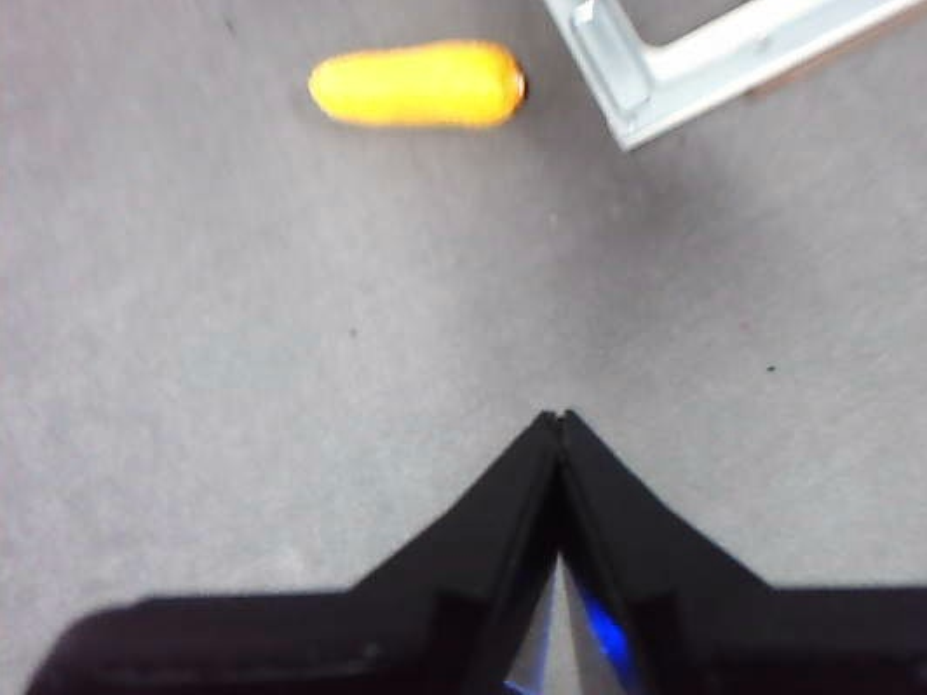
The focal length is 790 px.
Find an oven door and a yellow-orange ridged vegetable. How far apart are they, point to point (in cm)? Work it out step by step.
Oven door: at (807, 14), depth ≈ 39.7 cm
Yellow-orange ridged vegetable: at (417, 86), depth ≈ 45.4 cm
Difference in the image plane ≈ 20.6 cm
Depth difference = 45.4 - 39.7 = 5.7 cm
Straight-line distance = sqrt(difference in the image plane^2 + depth difference^2) = sqrt(20.6^2 + 5.7^2) = 21.4 cm
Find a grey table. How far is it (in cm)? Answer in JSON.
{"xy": [246, 347], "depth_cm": 47.8}
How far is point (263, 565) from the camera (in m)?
0.44
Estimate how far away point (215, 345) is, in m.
0.48
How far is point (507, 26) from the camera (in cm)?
49.6
